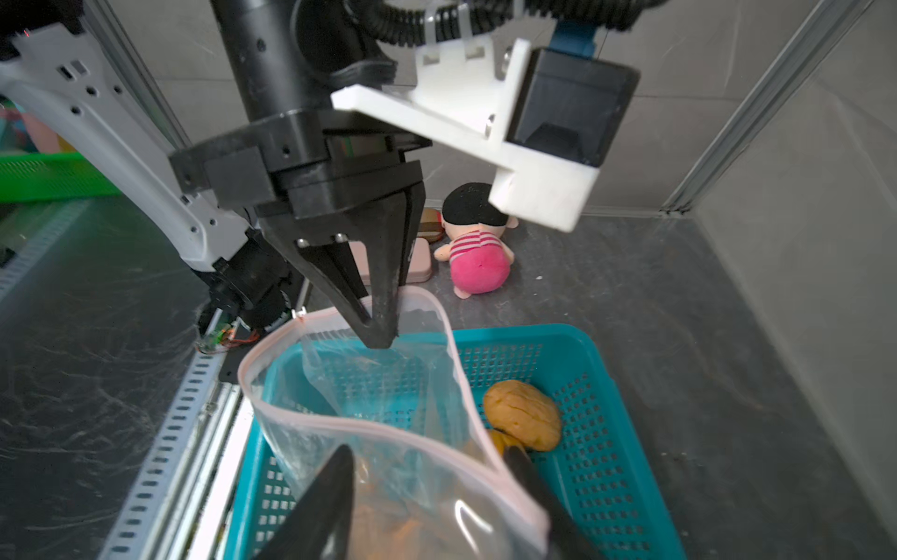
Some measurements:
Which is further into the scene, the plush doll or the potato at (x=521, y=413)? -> The plush doll, it's more distant.
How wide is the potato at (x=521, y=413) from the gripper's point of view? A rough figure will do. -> roughly 2 inches
